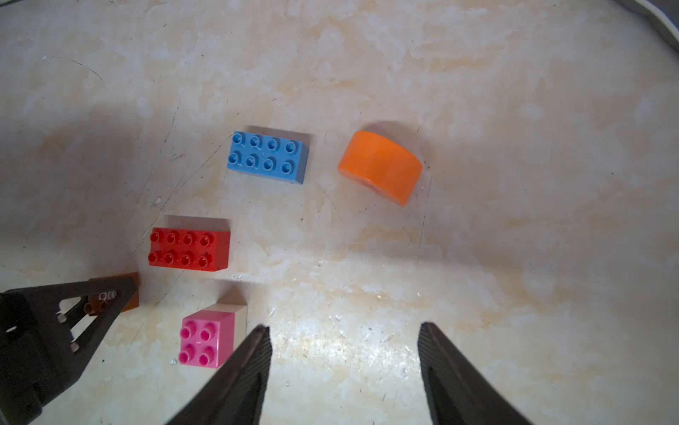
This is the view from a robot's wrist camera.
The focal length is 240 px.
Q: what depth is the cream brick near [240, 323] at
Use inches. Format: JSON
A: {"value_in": 8.0}
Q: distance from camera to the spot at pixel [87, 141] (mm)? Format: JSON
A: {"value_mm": 255}
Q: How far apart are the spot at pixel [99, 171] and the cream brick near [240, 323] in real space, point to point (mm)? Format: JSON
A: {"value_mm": 217}
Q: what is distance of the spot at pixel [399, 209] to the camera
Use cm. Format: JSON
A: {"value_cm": 20.4}
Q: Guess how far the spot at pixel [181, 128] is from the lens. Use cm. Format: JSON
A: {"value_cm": 24.0}
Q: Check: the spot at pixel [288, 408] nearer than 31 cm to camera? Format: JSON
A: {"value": true}
